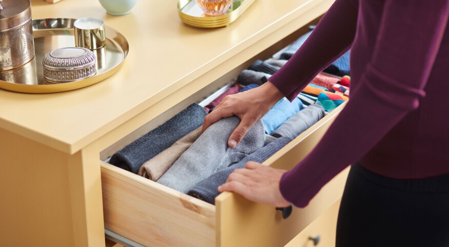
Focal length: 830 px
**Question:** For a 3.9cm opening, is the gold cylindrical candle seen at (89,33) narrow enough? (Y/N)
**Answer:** N

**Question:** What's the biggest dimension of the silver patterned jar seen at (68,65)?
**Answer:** 9cm

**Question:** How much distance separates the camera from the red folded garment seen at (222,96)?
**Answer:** 178cm

